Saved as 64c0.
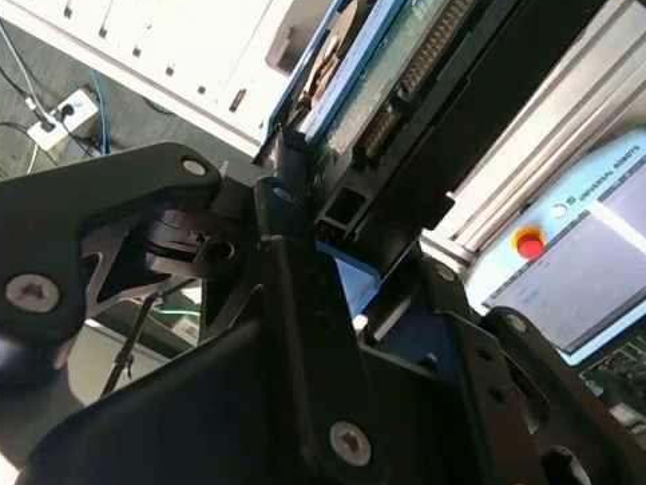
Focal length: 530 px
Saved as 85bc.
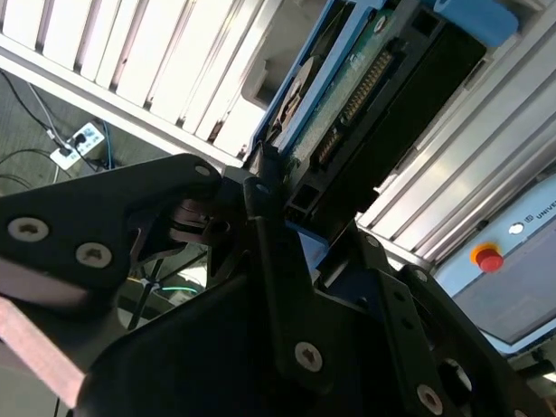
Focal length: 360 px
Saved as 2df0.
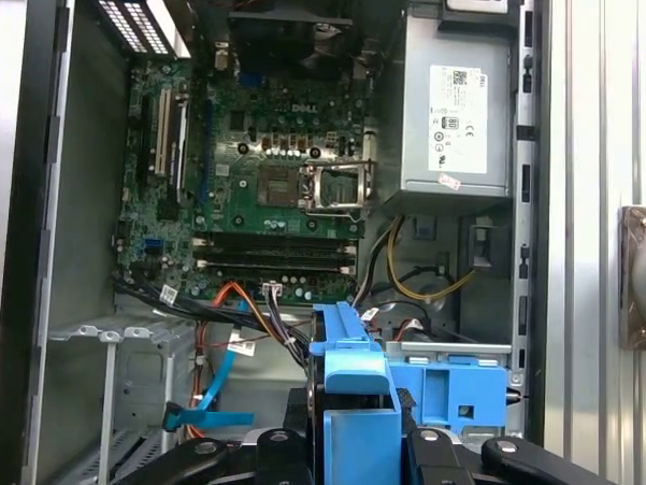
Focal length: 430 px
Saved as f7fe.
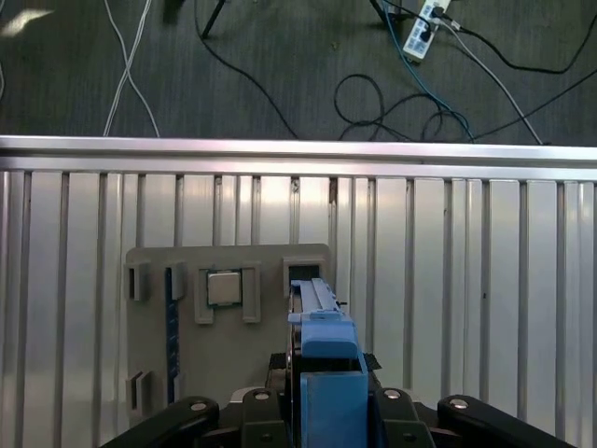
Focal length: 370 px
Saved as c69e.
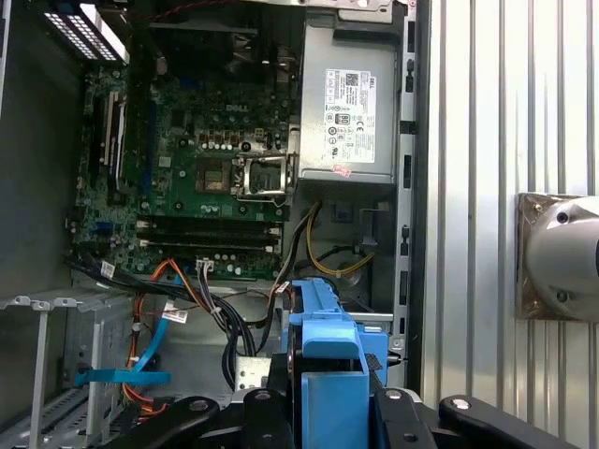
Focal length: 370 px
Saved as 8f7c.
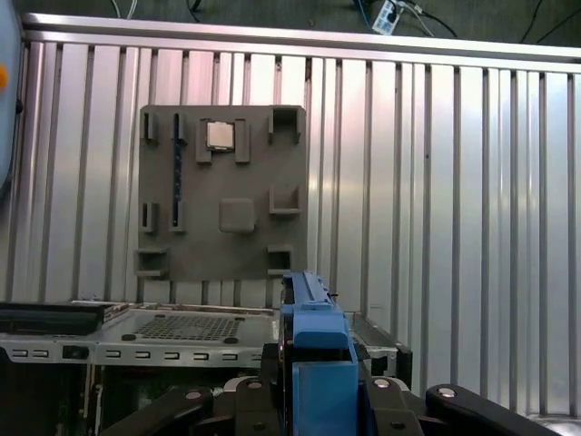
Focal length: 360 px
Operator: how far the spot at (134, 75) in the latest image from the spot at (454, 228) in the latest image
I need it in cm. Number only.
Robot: 45.8
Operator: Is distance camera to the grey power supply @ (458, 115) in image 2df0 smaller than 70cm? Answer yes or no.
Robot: yes
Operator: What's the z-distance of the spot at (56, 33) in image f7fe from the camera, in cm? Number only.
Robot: 124.3
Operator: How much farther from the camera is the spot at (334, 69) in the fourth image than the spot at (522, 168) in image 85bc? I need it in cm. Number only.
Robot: 79.7
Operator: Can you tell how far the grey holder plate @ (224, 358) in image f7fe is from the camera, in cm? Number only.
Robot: 36.9
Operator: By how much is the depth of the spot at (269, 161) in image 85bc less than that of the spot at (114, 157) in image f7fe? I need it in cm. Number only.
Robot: 24.4
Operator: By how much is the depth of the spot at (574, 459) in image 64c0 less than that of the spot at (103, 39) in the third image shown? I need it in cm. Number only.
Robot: 28.4
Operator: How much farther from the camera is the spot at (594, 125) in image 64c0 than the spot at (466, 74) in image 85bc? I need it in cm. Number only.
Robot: 49.7
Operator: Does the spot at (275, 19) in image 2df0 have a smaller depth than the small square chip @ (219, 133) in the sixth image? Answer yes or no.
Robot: yes
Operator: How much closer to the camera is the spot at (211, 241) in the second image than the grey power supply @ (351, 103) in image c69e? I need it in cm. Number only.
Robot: 19.4
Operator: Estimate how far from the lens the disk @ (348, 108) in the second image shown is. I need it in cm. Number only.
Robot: 10.6
